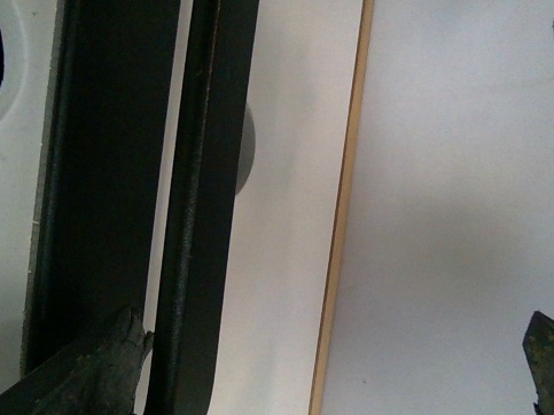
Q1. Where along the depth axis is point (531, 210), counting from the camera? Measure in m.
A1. 0.205 m

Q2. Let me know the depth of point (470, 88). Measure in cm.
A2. 22.6 cm

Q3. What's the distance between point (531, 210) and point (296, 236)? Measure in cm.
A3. 10.8 cm

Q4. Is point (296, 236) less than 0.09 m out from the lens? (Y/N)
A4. N

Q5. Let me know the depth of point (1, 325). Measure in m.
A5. 0.090 m

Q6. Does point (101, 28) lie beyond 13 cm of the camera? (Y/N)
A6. N

